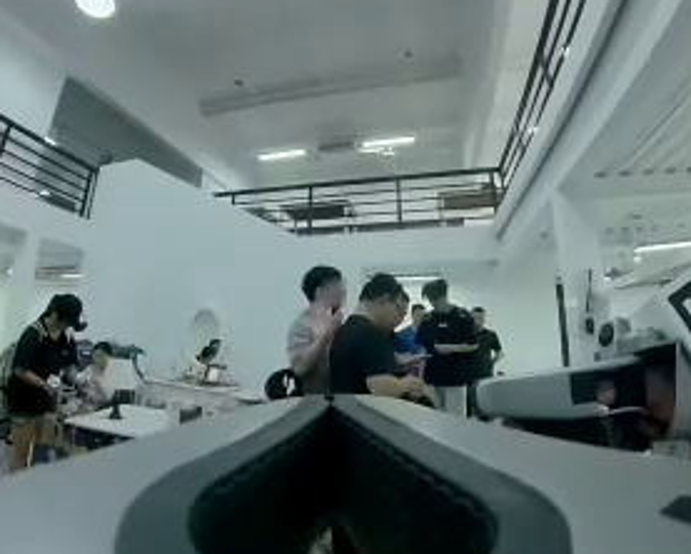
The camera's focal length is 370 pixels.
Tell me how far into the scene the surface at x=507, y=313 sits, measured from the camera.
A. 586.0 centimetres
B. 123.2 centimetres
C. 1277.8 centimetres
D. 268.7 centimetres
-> A
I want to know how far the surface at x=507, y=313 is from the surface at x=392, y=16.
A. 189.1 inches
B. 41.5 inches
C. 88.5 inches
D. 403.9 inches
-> A
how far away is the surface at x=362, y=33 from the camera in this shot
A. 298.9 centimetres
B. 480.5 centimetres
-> B
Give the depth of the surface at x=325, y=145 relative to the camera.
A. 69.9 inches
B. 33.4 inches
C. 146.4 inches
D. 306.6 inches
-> D
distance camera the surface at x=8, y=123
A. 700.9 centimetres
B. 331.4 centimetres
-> B
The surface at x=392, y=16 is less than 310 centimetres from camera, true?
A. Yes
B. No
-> B
